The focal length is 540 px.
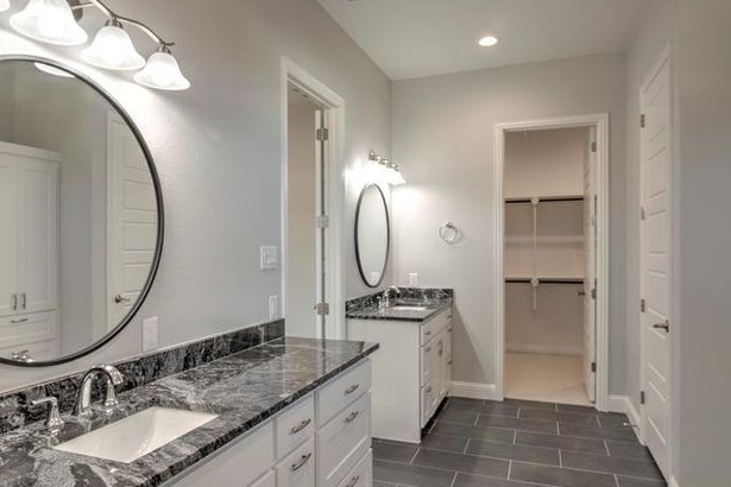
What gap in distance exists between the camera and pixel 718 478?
9.08 feet

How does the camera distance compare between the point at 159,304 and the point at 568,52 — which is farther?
the point at 568,52

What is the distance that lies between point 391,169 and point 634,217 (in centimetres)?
186

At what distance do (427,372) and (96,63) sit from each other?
3014 mm

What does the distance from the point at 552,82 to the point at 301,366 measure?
369cm

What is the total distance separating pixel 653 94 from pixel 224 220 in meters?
2.74

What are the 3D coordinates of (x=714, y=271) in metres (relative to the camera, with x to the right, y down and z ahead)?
(1.68, 0.14, 2.79)

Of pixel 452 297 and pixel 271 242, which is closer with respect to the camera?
pixel 271 242

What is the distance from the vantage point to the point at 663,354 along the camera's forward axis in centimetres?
315

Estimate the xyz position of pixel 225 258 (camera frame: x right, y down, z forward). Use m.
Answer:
(-0.63, 0.07, 2.38)

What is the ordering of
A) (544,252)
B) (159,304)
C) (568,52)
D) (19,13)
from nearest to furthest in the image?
1. (19,13)
2. (159,304)
3. (568,52)
4. (544,252)

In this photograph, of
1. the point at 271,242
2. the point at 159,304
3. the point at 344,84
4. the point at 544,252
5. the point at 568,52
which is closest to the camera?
the point at 159,304

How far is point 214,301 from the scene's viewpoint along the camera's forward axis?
7.47 feet

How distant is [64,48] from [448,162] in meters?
3.80

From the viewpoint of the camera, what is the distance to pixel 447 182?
5.01 m

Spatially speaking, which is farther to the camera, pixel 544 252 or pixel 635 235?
pixel 544 252

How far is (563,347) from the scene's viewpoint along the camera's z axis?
689 cm

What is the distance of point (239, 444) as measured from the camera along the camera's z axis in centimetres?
146

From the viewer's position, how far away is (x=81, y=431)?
1358mm

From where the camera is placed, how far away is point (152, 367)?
187 cm

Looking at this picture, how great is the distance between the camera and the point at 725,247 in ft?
9.11

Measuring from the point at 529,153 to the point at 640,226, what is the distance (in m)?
3.23

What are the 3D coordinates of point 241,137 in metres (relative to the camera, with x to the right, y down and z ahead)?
(-0.59, -0.50, 2.53)
